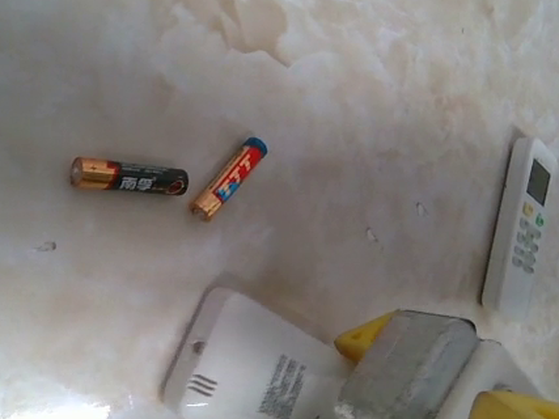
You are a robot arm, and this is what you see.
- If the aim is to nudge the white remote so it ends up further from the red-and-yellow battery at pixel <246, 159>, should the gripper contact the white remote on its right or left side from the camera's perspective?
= left
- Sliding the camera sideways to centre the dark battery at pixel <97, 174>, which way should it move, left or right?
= left
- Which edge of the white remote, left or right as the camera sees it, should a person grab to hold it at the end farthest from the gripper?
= right
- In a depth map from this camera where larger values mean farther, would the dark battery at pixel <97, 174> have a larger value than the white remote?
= no
